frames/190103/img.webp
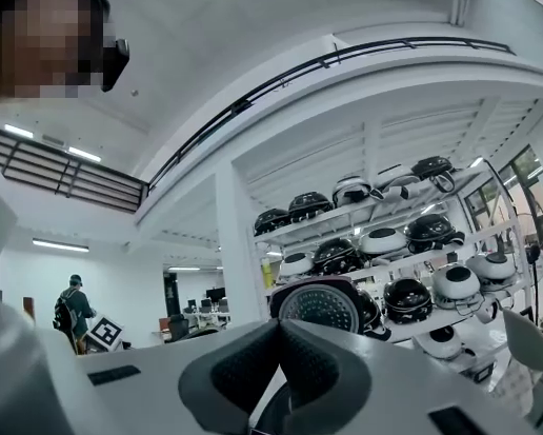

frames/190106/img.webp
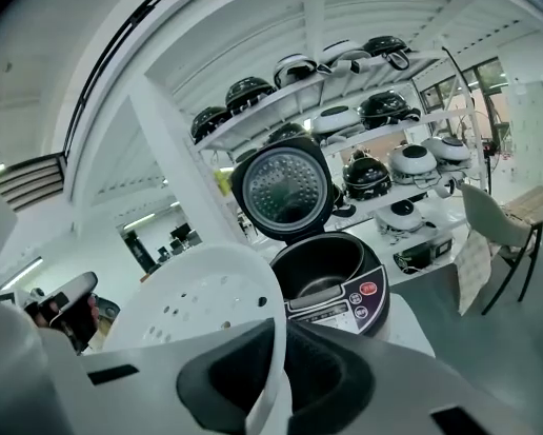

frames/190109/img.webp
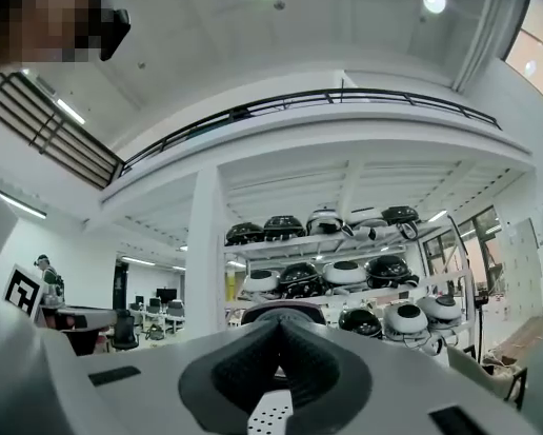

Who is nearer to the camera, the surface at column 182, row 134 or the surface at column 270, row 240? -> The surface at column 270, row 240
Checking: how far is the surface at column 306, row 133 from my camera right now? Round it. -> About 1.4 m
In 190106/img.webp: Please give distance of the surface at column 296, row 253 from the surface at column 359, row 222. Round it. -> About 1.5 m
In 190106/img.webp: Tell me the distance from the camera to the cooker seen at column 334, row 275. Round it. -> About 0.4 m
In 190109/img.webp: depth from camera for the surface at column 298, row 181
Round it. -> About 2.2 m
